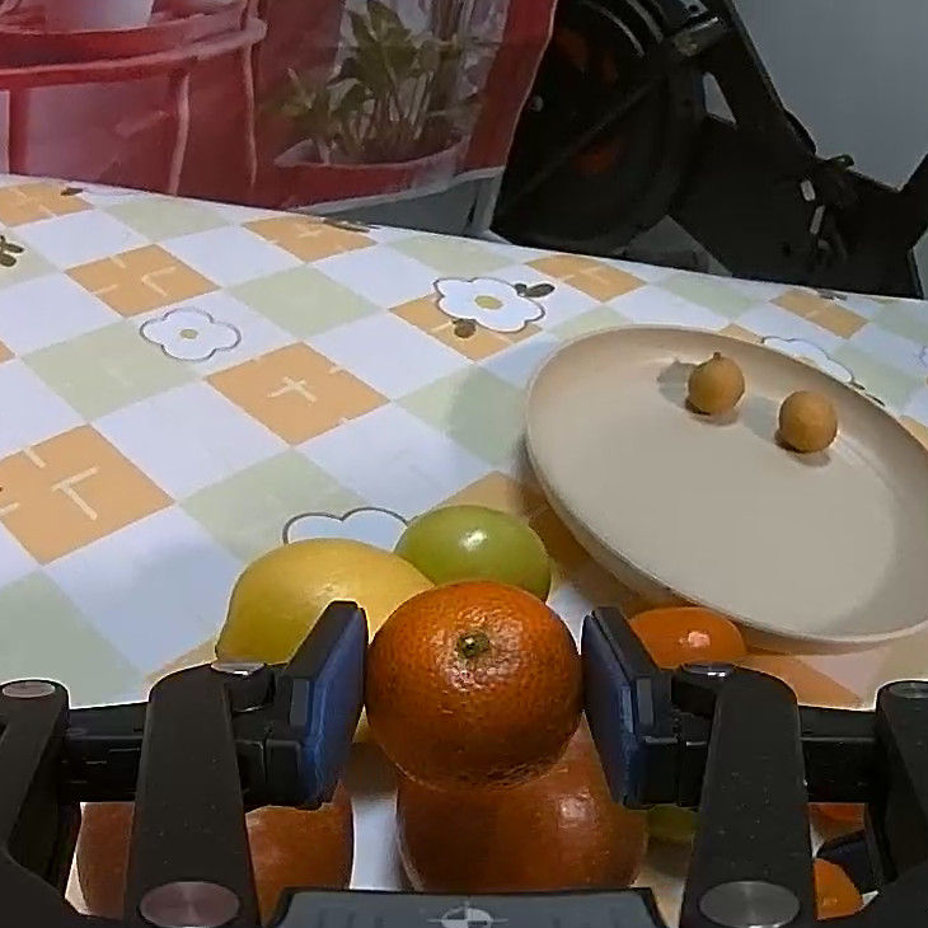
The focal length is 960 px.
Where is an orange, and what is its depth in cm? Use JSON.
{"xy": [470, 687], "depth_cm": 13.7}
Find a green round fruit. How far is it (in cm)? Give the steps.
Location: (457, 543)
Edge pixels: (402, 537), (548, 557)
Size in pixels = √((548 − 402)² + (557 − 537)²) = 147 px
True size ≈ 4.4 cm
Depth = focal length × true size / size in pixels = 960 × 4.4 / 147 = 28.7 cm
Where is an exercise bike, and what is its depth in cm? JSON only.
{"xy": [618, 148], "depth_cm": 140.6}
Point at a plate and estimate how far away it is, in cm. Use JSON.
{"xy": [852, 543], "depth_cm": 36.9}
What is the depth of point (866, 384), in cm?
49.9
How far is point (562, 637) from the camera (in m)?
0.147
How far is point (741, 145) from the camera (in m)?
1.290
